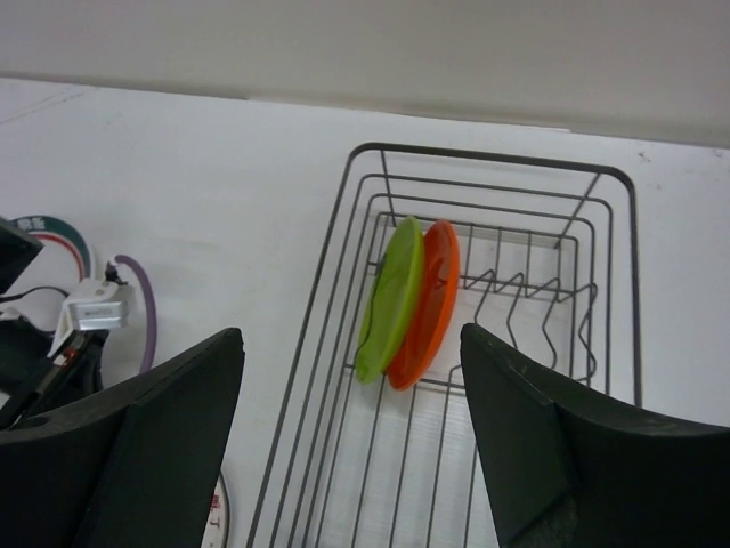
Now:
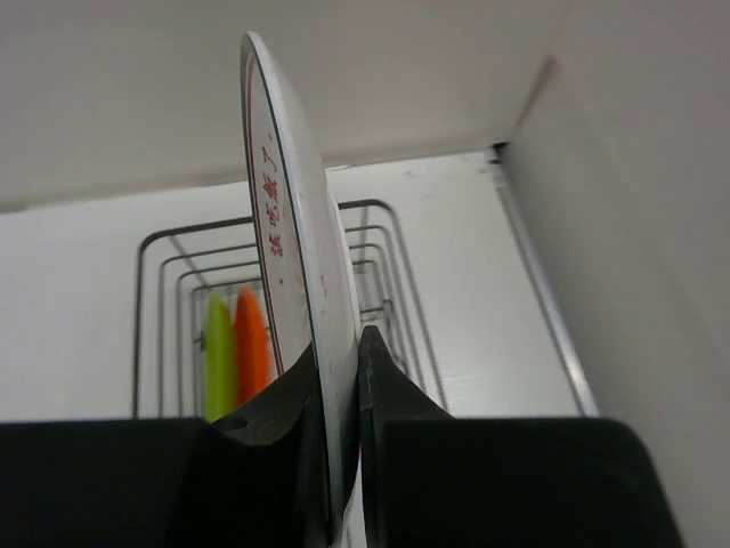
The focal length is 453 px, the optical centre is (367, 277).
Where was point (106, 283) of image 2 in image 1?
[299, 186]
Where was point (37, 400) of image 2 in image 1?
[217, 273]
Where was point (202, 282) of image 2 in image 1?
[390, 208]
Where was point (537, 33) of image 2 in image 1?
out of view
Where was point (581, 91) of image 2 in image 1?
out of view
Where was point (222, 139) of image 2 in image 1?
[452, 69]
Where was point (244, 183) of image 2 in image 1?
[454, 122]
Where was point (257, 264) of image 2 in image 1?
[447, 207]
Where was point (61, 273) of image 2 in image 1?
[262, 165]
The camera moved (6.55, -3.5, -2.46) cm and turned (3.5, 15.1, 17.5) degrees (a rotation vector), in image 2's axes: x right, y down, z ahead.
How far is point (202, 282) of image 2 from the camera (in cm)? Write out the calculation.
In image 1: (390, 208)
Lens distortion: small
Without the rotation = (390, 208) rotated by (-3.5, -15.1, -17.5) degrees = (253, 249)
Disparity in x = 253 - 202 = 51 px
Pixels from centre = 253 - 367 = -114 px
Depth = (focal length * move right - pixels from centre * move ahead) / disparity = (453 * 6.55 - (-114) * (-2.46)) / 51 = (2967.15 - 280.44) / 51 = 2686.71 / 51 = 52.7 cm
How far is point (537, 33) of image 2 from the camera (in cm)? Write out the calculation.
In image 1: out of view, so can't triangulate
Depth by eye ~ 48.1 cm
